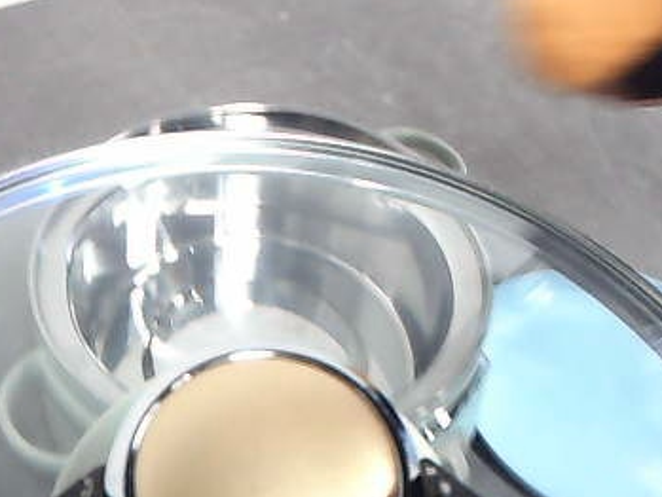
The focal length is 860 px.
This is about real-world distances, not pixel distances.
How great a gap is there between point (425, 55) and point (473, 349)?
453 mm

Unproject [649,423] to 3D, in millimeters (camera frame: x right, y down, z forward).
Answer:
(201, 112, 558)

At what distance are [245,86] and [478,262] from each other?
1.216 ft

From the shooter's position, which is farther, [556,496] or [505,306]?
[505,306]

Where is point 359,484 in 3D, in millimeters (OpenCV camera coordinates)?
(4, 30, 109)

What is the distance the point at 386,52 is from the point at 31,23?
324 millimetres

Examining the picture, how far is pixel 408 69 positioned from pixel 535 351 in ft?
1.049

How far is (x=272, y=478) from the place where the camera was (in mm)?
108

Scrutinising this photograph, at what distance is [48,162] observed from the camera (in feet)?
0.592

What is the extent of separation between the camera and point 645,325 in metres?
0.176

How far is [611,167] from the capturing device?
0.737 metres

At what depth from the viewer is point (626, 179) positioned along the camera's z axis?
72.9 cm

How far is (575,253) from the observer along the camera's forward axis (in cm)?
18.0

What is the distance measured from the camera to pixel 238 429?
0.369ft

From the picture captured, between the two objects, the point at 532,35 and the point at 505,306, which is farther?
the point at 505,306

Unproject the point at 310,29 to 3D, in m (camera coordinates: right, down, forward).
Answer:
(-0.020, -0.203, 0.823)

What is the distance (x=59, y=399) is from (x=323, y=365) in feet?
0.938

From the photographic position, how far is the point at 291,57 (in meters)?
0.791

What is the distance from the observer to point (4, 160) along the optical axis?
2.180 ft

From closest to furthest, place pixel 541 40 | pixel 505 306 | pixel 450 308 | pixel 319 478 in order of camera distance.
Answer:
1. pixel 319 478
2. pixel 541 40
3. pixel 450 308
4. pixel 505 306

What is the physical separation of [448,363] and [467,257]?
0.062m

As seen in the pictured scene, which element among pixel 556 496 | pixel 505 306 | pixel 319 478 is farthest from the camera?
pixel 505 306

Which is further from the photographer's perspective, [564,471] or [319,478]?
[564,471]
